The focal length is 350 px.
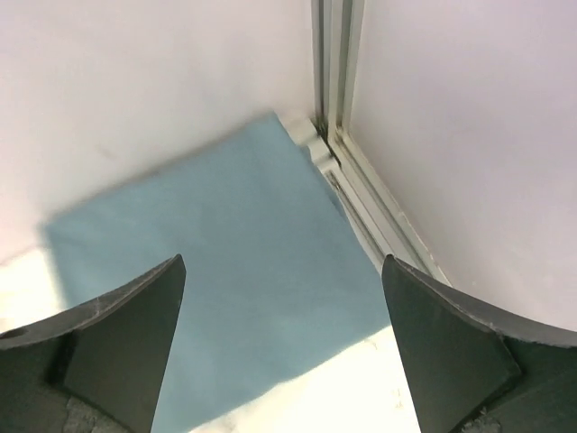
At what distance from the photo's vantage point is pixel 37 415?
0.212ft

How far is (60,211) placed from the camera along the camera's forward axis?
346 mm

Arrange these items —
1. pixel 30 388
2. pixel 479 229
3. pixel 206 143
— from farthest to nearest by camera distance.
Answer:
pixel 206 143
pixel 479 229
pixel 30 388

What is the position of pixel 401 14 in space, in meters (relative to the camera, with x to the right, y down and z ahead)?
(0.071, -0.124, 0.214)

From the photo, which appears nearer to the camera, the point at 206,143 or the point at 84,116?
the point at 84,116

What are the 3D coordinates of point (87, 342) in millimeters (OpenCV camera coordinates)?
(-44, 28, 78)

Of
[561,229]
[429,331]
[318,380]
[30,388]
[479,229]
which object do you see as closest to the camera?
[30,388]

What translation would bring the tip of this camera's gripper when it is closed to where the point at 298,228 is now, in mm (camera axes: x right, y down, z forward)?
(13, -10, 175)

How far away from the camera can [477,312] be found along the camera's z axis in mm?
87

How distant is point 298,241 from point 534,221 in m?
0.18

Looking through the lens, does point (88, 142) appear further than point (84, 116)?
Yes

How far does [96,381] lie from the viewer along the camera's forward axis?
8.1 cm

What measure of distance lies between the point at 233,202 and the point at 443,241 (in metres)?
0.19

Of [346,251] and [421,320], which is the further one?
[346,251]

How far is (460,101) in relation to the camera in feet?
0.67

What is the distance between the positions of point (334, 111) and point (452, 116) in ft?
0.57

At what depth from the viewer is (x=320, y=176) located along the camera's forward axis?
34.5 cm

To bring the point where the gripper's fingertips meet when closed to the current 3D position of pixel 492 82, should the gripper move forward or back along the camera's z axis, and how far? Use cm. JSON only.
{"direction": "forward", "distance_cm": 2.5}

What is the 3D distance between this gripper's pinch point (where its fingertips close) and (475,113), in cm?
14.3

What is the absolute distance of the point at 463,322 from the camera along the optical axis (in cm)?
8.2

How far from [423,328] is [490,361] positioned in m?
0.04

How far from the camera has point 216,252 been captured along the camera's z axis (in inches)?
12.64

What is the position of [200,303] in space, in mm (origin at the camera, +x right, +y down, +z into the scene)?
(-75, 75, 308)

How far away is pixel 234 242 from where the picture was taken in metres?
0.32

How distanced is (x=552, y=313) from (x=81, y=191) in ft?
1.29

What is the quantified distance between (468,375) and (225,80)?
28.5 cm

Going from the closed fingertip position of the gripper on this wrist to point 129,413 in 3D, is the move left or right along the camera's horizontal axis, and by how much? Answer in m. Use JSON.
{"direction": "left", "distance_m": 0.042}
